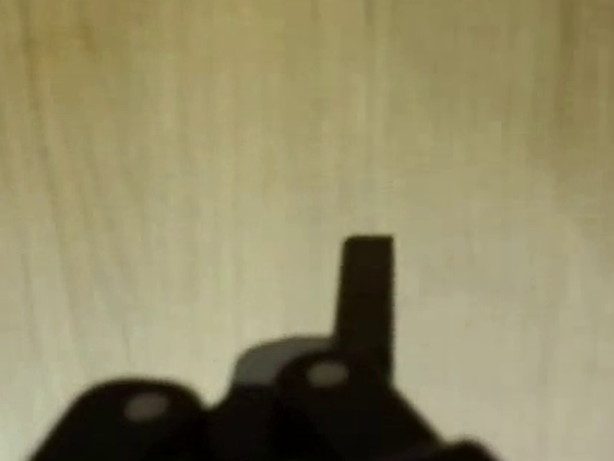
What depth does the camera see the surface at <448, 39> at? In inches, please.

8.4 inches

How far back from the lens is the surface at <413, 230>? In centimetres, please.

22.5 centimetres

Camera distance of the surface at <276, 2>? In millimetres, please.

228 millimetres

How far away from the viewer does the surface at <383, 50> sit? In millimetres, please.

220 millimetres

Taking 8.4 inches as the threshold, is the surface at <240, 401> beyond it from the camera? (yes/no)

no

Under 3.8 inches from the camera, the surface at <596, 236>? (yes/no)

no

